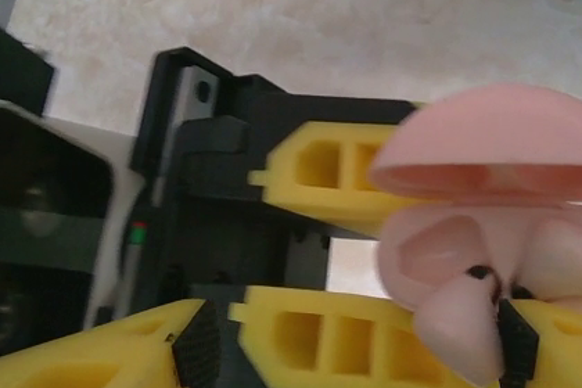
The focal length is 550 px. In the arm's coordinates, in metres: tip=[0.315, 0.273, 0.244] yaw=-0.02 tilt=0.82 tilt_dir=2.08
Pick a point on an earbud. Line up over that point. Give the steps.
Earbud: pixel (463, 330)
Going straight down, the gripper lands at: (392, 318)
Gap right in the image ≈ 0.018 m
Gap up in the image ≈ -0.001 m
Image right, in the arm's axes = (cos(yaw), sin(yaw)) = (cos(-0.02), sin(-0.02)) = (1.000, -0.020)
Image up, in the arm's axes = (-sin(yaw), cos(yaw)) = (0.020, 1.000)
Move = gap right * image right + gap up * image up = 0.018 * (1.000, -0.020) + (-0.001) * (0.020, 1.000) = (0.018, -0.001) m
Goal = tip + move = (0.315, 0.273) + (0.018, -0.001) = (0.333, 0.272) m
Length of the move = sqrt(0.018^2 + (-0.001)^2) = 0.018 m
Already lined up (within 0.02 m)? 0.018 < 0.02, so yes
